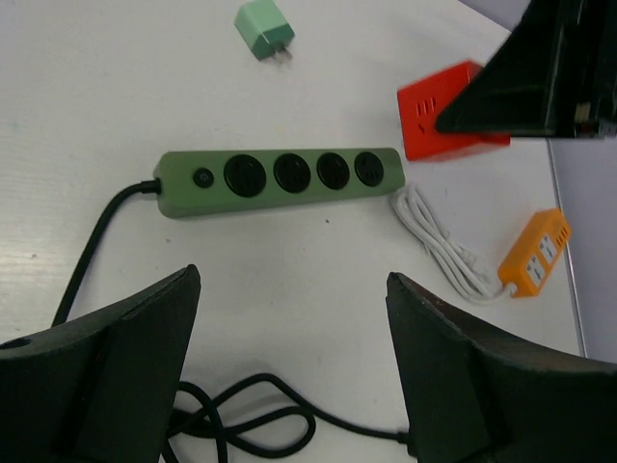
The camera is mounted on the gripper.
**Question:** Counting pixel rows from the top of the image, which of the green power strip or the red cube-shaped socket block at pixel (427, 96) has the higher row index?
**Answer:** The green power strip.

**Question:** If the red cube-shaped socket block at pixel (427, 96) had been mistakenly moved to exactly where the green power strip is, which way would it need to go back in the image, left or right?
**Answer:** Right.

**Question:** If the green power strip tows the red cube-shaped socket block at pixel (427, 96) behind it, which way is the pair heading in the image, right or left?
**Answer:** Left.

